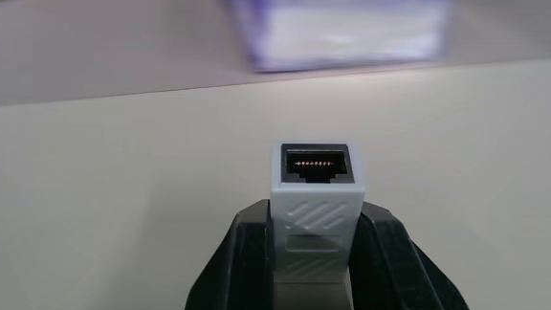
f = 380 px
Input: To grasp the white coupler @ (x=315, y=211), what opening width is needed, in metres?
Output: 0.019 m
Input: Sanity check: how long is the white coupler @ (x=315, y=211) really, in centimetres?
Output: 3.5 cm
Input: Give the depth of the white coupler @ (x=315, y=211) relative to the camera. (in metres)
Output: 0.081 m
